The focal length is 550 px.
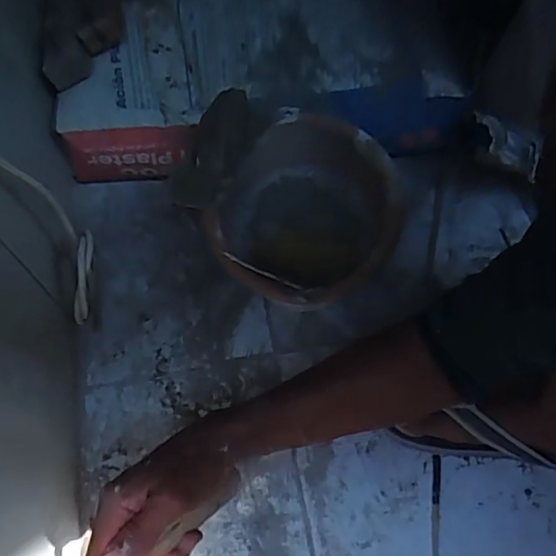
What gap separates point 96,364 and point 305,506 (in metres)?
0.319

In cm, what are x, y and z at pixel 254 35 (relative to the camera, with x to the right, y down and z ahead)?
(-3.1, -32.8, 74.7)

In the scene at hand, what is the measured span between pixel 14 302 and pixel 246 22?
1.554ft

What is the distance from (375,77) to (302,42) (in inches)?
4.17

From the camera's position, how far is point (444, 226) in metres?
0.748

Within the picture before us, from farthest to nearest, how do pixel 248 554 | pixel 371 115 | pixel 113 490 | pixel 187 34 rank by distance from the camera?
1. pixel 187 34
2. pixel 371 115
3. pixel 248 554
4. pixel 113 490

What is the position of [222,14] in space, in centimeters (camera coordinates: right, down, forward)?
(-7.9, -37.6, 78.7)

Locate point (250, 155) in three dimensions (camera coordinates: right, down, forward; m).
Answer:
(-0.033, -0.144, 0.646)

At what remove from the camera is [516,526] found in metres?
0.607

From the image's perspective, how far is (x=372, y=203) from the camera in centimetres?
63.6

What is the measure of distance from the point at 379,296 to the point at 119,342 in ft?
1.146

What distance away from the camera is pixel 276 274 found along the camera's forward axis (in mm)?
634

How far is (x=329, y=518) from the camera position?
62.0 centimetres

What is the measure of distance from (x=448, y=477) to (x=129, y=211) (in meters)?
0.551

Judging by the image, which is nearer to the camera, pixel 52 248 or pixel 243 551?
pixel 243 551

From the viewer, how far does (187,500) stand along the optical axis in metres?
0.393

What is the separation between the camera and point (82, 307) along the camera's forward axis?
2.226 feet

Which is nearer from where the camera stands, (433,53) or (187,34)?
(433,53)

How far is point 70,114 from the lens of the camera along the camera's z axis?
2.455ft

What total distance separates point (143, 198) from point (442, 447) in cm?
53.4

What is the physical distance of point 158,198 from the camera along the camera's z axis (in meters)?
0.822

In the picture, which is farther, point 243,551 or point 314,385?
point 243,551

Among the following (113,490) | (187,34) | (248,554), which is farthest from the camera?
(187,34)
